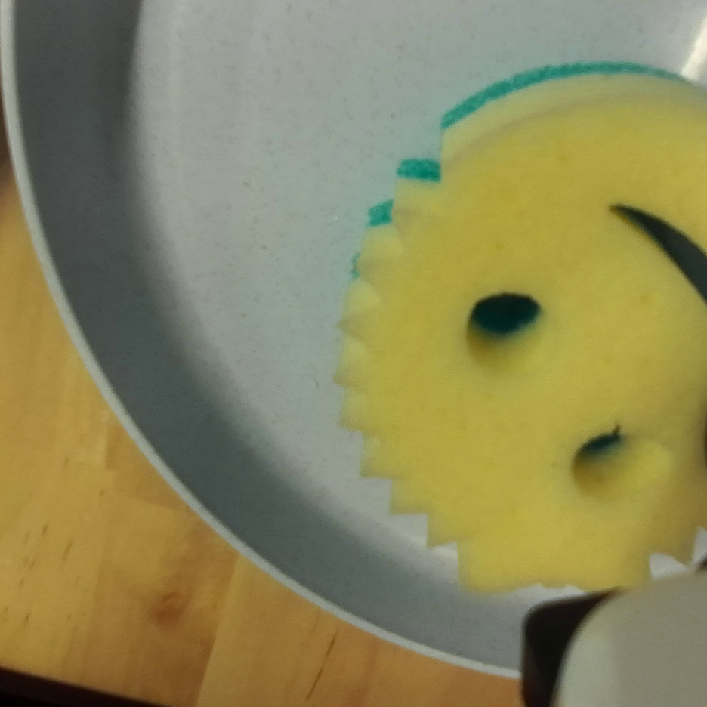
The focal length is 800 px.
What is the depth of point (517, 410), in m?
0.150
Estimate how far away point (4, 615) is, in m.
0.229
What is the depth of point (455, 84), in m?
0.159
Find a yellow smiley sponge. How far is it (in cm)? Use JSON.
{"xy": [536, 366], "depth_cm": 14.7}
